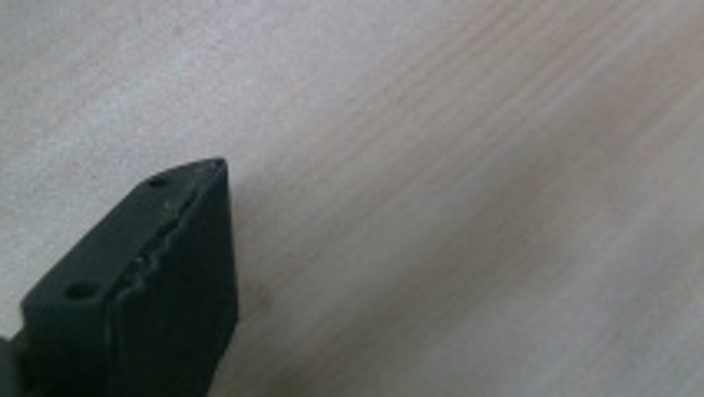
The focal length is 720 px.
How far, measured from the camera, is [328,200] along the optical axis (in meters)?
0.115

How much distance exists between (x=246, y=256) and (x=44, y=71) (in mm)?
41

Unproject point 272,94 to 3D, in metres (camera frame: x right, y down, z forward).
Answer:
(-0.012, -0.017, 0.115)

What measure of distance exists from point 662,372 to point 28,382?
99 mm

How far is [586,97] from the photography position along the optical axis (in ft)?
0.405

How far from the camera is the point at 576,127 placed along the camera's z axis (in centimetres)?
12.3

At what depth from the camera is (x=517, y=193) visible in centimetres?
12.0

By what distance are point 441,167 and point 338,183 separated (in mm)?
17

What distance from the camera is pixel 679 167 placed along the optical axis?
125 millimetres

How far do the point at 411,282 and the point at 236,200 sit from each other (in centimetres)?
3.1

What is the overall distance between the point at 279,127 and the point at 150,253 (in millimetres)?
44

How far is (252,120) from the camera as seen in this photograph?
0.114 meters

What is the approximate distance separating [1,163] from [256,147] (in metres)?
0.037

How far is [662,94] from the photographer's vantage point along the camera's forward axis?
0.126 meters

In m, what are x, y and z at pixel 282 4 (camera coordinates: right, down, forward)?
(-0.011, -0.032, 0.117)

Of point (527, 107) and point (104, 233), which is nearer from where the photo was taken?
point (104, 233)

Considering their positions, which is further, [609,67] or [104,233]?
[609,67]

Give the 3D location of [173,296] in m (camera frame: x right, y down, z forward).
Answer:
(-0.018, 0.010, 0.077)

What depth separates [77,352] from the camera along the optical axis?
65 millimetres

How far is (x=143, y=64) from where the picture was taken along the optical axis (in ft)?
0.369
